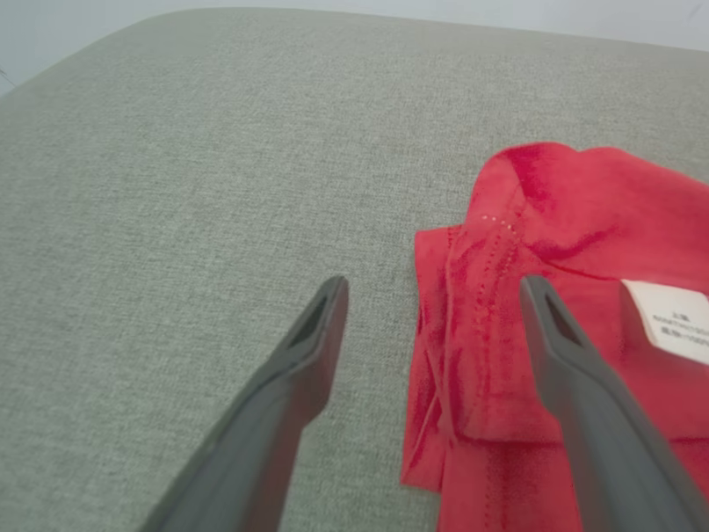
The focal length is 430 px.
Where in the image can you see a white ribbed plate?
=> Not found
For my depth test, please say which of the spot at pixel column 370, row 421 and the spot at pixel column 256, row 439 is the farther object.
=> The spot at pixel column 370, row 421
